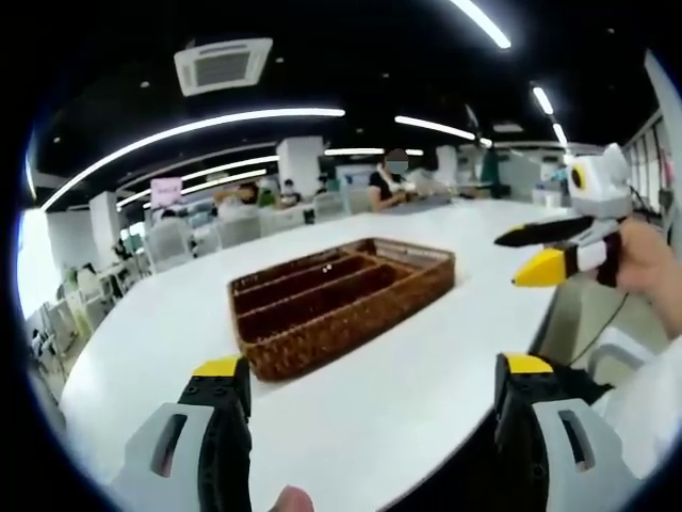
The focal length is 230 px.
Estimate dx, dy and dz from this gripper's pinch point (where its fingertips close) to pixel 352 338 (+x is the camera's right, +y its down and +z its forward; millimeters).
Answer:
(-9, 40, 132)

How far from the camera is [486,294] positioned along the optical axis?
1.040 feet

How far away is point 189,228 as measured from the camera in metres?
1.684

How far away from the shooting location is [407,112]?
3443mm

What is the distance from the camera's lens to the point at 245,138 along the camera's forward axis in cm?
344.9

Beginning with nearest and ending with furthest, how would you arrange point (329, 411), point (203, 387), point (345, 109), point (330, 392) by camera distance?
1. point (203, 387)
2. point (329, 411)
3. point (330, 392)
4. point (345, 109)

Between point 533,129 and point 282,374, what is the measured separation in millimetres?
5210

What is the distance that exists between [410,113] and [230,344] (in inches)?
173.78

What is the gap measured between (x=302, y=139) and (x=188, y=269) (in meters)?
3.593

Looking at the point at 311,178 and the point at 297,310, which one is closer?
the point at 297,310

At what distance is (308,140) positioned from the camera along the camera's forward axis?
3573mm

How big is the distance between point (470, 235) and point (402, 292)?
47.0 cm

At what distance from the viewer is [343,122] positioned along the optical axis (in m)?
3.667

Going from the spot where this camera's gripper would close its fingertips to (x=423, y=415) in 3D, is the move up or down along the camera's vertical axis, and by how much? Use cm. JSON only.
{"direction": "down", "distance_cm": 7.8}

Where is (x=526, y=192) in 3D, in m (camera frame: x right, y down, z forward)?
(3.191, -1.342, 3.364)

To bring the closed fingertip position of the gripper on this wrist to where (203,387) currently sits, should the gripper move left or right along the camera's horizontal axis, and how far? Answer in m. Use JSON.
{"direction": "left", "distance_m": 0.064}

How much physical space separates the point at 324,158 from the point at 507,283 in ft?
13.301

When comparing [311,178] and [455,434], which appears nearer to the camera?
[455,434]

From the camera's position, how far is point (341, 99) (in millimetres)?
2952

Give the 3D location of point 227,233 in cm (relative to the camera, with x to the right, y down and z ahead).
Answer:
(-112.2, -24.1, 163.8)

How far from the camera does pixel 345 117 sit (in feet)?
11.565

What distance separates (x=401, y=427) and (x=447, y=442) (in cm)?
4.1

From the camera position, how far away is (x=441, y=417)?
0.147m

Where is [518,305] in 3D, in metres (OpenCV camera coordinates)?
(0.231, 0.064, 0.271)

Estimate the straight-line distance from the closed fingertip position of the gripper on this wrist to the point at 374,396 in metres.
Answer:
0.094

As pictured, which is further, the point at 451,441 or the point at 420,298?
the point at 420,298

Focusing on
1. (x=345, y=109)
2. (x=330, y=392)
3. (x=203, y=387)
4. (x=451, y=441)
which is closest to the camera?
(x=203, y=387)
